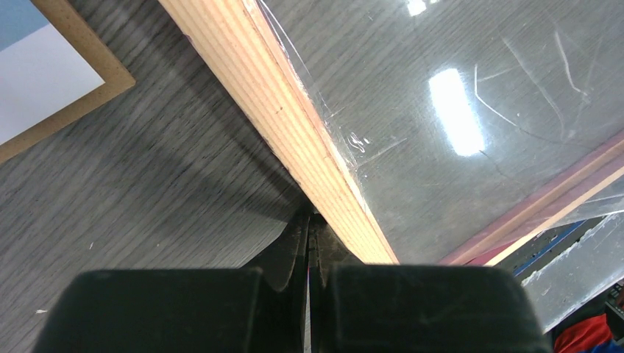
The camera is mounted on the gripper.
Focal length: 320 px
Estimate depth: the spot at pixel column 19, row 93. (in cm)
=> 7.5 cm.
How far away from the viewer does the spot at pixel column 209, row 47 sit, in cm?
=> Depth: 8.4 cm.
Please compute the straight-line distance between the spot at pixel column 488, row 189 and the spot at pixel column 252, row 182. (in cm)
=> My estimate is 16.3 cm.
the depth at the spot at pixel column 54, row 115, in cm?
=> I'd say 8.0 cm.
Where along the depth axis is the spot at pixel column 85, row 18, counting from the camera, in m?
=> Its depth is about 0.077 m.
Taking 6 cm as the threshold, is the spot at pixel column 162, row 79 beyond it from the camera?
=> Yep.
